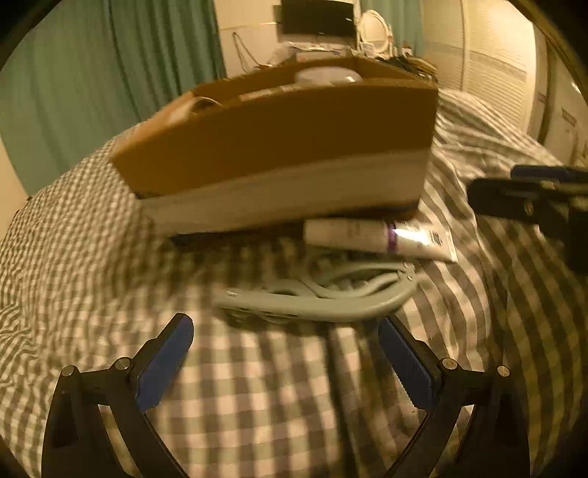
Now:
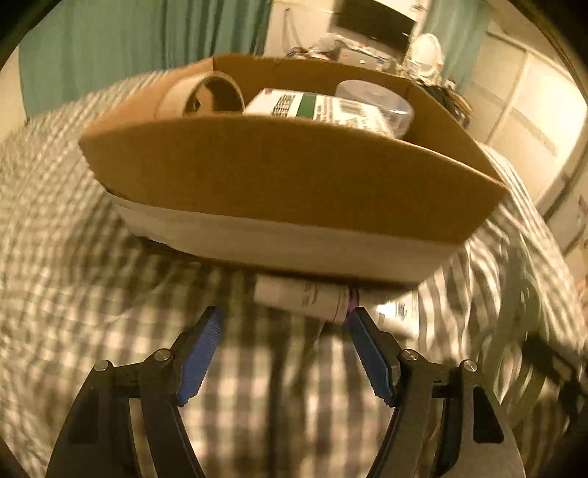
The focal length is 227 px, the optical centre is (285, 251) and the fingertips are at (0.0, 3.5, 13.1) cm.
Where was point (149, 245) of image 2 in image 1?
[182, 243]
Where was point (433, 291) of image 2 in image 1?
[433, 208]
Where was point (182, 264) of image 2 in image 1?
[215, 252]
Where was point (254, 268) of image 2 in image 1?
[279, 226]
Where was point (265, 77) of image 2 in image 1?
[237, 90]
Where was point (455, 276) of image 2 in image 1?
[449, 192]
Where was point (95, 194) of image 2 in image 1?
[121, 226]
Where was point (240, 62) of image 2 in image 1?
[215, 86]
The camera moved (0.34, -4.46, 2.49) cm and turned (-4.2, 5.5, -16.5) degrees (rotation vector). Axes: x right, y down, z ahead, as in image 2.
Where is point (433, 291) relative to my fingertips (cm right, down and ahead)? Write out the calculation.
Match in image 1: (433, 208)
Lens distortion: too large to triangulate
Depth by eye ≈ 15.0 cm
Right of the camera ≈ 11.7 cm
Down from the camera ≈ 3.2 cm
Offset = (right, down, depth) − fingertips = (11.7, 3.2, 15.0) − (0.0, 3.5, 13.1) = (11.7, -0.3, 1.9) cm
Would closing now pinch that exact spot? no
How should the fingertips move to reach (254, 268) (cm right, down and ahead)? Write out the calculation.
Match in image 1: (279, 226)
Lens distortion: small
Corrected for the turn = (279, 226) rotated by (4.2, -5.5, 16.5) degrees = (267, 205)
Disparity in y = 205 − 268 = -63 px
Pixels from centre = 205 − 251 = -46 px
Depth = (focal length × move down − pixels from centre × move ahead) / disparity = (227 × (-4.46) − (-46) × 2.49) / (-63) = (-1012.42 − (-114.54)) / (-63) = -897.88 / (-63) = 14.3 cm
Right of the camera = (x − centre x) × depth / focal length = (254 − 285) × 14.3 / 227 = -2.0 cm
Down from the camera = (y − centre y) × depth / focal length = (268 − 251) × 14.3 / 227 = 1.1 cm
Offset = (right, down, depth) − fingertips = (-2.0, 1.1, 14.3) − (0.0, 3.5, 13.1) = (-2.0, -2.4, 1.2) cm
Would closing now pinch that exact spot? no
